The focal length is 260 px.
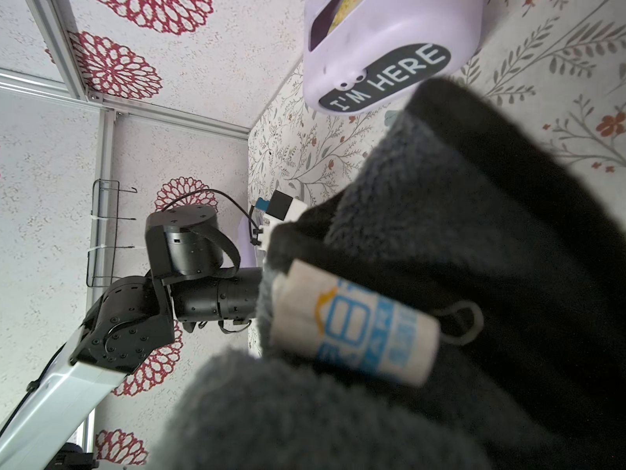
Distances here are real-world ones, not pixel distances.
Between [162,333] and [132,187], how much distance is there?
22.81 inches

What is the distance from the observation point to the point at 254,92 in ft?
2.249

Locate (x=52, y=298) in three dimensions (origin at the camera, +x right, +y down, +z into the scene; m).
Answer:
(-0.608, 0.137, 0.608)

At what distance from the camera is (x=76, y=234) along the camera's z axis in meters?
0.638

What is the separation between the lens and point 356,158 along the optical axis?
0.370 metres

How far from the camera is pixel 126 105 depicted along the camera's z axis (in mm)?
691

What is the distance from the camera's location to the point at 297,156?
526mm

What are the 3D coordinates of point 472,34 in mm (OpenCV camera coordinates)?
(123, -144, 200)

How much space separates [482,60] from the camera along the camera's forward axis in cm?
22.8

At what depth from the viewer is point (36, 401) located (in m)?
0.262

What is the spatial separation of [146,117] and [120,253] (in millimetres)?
355

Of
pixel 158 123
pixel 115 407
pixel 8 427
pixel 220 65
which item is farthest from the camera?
pixel 158 123

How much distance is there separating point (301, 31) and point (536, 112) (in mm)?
467

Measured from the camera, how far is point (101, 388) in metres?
0.276

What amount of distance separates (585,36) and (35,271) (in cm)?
94.3

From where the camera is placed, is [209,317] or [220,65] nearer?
[209,317]

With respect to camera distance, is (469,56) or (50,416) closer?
(469,56)

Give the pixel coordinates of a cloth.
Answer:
(468, 244)
